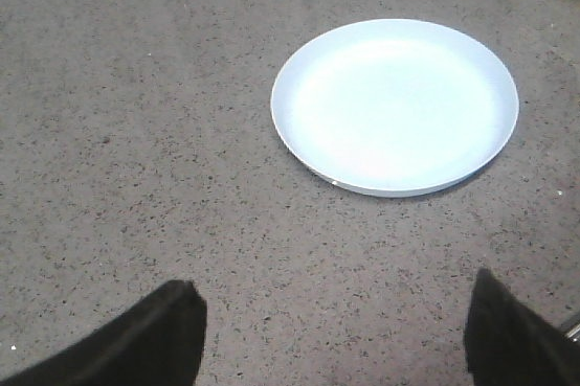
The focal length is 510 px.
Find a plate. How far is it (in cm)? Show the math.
Pixel: (392, 107)
Edges: (271, 107), (517, 107)
Size in pixels = 517 - 271 = 246 px
Real size ≈ 18.1 cm
Depth = focal length * real size / size in pixels = 510 * 18.1 / 246 = 37.5 cm
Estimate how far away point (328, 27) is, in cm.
47.0
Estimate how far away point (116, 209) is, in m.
0.36
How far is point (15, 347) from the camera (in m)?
0.30
